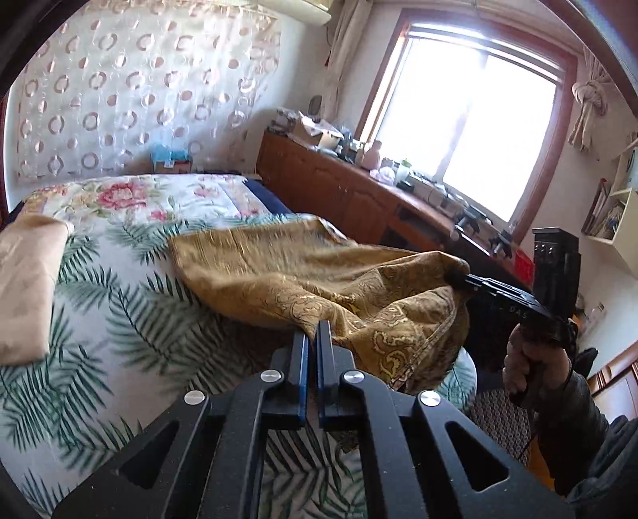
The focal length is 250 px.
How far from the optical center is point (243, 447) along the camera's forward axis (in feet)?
0.156

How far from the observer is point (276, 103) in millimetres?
1823

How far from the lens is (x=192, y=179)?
1183 millimetres

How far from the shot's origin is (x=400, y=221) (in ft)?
4.135

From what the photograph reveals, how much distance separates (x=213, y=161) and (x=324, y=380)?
214.0 centimetres

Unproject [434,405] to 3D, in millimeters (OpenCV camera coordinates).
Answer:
(37, 42, 61)

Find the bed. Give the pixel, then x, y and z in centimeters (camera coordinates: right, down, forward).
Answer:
(120, 311), at (-20.3, 4.5, 19.9)

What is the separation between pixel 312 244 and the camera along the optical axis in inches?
15.66

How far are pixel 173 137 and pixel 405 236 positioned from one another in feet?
5.885

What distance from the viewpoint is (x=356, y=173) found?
1.399 meters

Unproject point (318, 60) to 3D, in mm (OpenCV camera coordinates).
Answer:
(50, -1961, 1705)

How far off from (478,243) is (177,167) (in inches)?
77.39

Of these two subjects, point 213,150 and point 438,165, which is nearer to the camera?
point 438,165

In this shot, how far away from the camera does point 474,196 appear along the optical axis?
4.330 ft

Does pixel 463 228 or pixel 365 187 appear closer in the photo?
pixel 463 228

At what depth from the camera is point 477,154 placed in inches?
48.43

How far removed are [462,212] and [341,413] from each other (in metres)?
1.492

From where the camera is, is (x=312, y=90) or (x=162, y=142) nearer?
(x=162, y=142)
